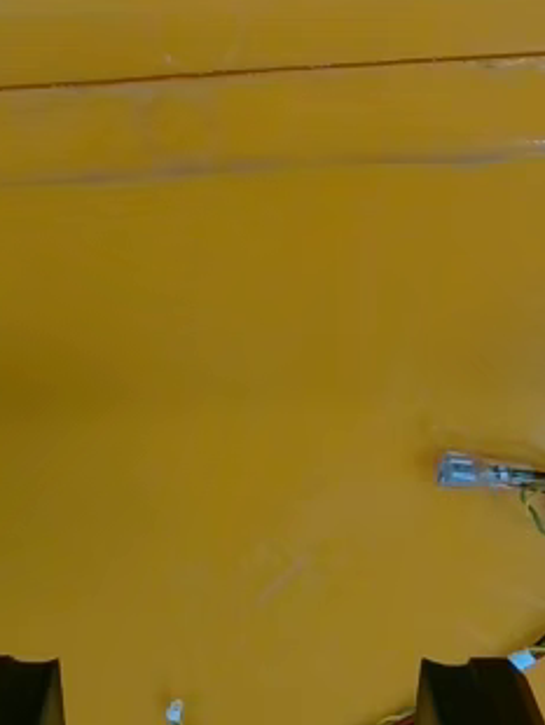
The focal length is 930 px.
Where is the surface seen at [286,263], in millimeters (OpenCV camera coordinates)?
(3, -24, 221)

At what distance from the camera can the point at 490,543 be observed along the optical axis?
0.263 metres

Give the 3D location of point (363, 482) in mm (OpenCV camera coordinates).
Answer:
(24, 31, 252)

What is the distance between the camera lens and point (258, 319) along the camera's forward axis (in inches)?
8.97

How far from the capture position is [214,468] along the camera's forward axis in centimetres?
24.9

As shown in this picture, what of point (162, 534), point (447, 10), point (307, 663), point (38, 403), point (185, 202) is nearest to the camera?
point (447, 10)

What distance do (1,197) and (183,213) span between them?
43mm

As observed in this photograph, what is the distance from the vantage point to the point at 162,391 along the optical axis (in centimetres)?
23.7

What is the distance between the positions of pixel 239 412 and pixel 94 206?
6.5cm

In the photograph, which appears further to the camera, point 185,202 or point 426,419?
point 426,419

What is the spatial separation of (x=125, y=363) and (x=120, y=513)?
0.151 feet

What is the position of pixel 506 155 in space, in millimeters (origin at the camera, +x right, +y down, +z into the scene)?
(37, -33, 144)

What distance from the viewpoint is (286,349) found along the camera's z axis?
0.762ft

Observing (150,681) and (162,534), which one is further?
(150,681)

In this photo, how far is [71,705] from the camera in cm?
28.9

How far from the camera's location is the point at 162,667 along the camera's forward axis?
0.283m

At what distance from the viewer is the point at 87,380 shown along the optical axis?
0.235m

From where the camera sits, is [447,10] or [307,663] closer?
[447,10]

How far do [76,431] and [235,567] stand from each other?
60 mm

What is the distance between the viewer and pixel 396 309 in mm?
227

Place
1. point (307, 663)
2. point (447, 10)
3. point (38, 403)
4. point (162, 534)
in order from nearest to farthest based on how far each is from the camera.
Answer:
point (447, 10) < point (38, 403) < point (162, 534) < point (307, 663)

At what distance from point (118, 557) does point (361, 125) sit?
16.2 centimetres
